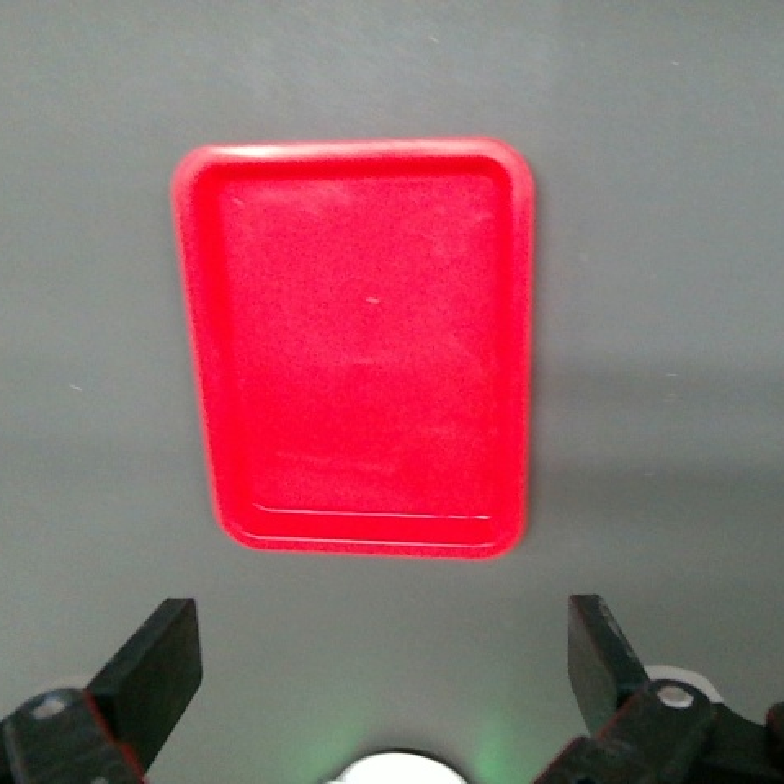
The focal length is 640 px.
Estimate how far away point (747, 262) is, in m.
0.465
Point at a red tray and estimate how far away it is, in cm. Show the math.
Position in the image: (358, 270)
Endpoints: (352, 142), (352, 551)
Apparent size = 551 - 142 = 409 px
Physical size ≈ 32.9 cm
Depth = focal length * physical size / apparent size = 640 * 32.9 / 409 = 51.5 cm
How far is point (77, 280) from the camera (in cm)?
52.8
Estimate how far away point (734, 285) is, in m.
0.471
